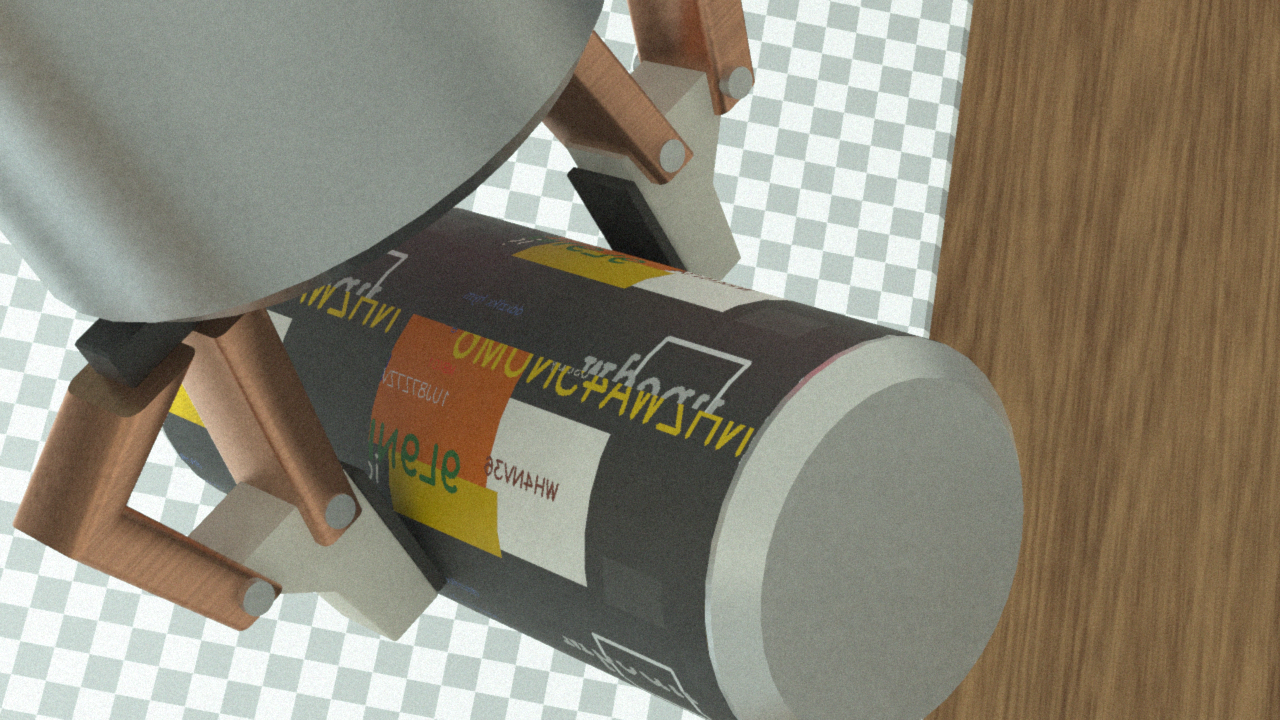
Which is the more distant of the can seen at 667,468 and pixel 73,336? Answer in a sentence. Pixel 73,336 is the more distant one.
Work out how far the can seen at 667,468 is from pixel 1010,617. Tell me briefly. About 44.0 inches, straight-line.
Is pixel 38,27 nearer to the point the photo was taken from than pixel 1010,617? Yes.
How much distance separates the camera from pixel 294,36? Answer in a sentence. Its depth is about 10.3 inches.
